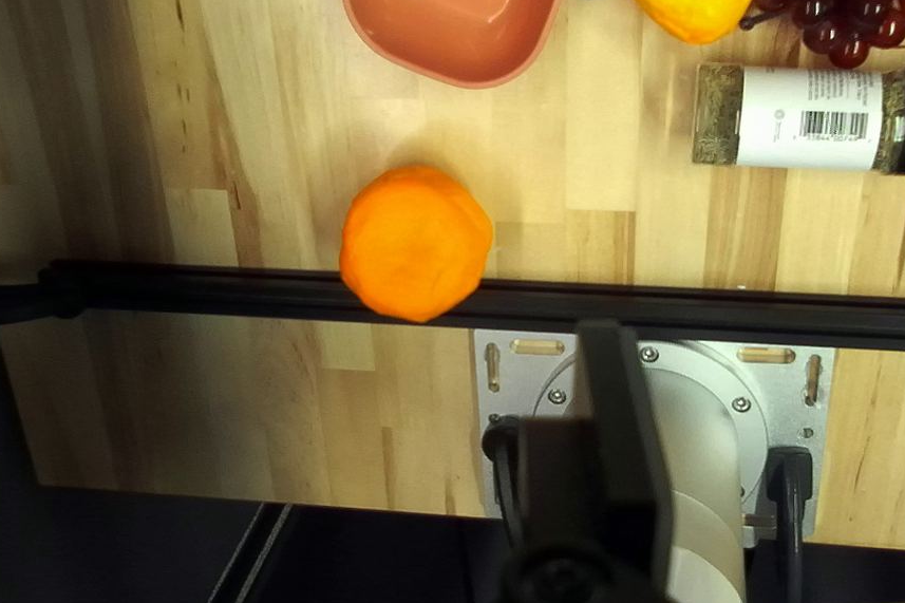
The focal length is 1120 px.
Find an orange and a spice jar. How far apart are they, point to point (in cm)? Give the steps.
Orange: at (418, 225), depth ≈ 51.6 cm
Spice jar: at (784, 118), depth ≈ 47.4 cm
Gap in the image plane ≈ 16.2 cm
Depth gap = 51.6 - 47.4 = 4.2 cm
Total distance = √(gap in the image plane² + depth gap²) = √(16.2² + 4.2²) = 16.7 cm
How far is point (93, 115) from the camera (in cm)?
57.6
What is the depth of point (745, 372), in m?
0.581
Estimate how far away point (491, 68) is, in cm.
51.0
